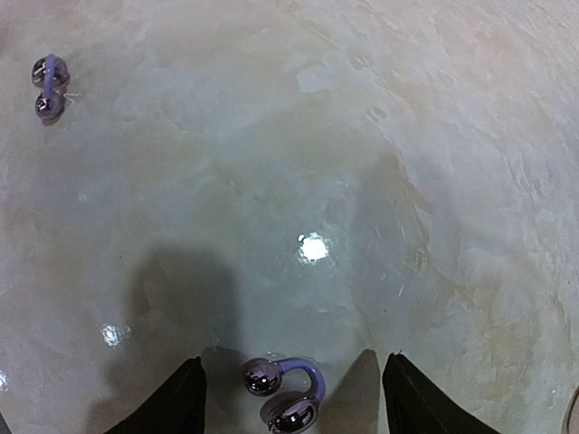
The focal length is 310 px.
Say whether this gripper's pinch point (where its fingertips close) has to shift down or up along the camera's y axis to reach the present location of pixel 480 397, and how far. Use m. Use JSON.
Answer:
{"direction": "down", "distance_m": 0.030}

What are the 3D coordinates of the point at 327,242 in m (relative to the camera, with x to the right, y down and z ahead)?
(0.013, 0.010, 0.111)

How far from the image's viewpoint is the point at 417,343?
0.353 feet

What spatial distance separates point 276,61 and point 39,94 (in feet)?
0.389

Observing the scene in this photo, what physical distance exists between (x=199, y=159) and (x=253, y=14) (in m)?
0.082

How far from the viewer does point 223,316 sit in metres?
0.102

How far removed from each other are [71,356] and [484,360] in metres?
0.174

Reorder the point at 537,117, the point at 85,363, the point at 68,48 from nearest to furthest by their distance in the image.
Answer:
the point at 85,363
the point at 68,48
the point at 537,117

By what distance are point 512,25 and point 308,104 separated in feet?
0.633

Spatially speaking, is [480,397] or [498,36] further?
[498,36]

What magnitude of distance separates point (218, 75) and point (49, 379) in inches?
5.79

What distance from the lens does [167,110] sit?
114mm

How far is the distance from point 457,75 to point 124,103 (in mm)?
165

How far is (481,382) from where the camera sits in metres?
0.107

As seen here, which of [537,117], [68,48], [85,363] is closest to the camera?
[85,363]

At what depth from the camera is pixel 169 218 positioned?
10.6cm

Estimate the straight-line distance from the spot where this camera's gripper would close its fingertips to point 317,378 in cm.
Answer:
1.2

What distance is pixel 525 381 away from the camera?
10.9 cm

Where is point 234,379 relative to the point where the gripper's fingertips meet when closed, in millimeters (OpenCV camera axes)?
(-21, 5, 4)

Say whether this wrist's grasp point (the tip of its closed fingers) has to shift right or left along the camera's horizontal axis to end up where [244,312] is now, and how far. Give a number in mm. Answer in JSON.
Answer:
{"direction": "left", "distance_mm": 17}

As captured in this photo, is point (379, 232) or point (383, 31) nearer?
point (379, 232)

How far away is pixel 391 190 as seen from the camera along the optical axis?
11.9 centimetres

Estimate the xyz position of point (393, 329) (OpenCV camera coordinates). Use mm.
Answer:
(39, 43, 108)

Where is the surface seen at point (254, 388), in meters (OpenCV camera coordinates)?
(-0.012, 0.056, 0.089)

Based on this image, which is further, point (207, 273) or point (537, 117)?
point (537, 117)

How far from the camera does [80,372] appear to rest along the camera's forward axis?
0.294 feet

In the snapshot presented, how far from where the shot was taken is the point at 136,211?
105mm
